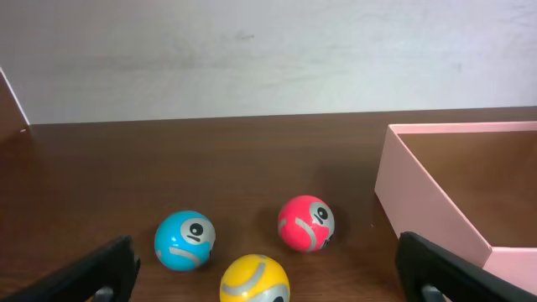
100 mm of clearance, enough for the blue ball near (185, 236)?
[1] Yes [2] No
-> [1]
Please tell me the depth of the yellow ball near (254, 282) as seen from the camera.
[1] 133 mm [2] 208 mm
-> [2]
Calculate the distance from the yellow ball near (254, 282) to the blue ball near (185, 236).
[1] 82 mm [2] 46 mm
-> [1]
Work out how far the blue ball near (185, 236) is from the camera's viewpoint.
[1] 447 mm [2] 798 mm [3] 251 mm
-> [3]
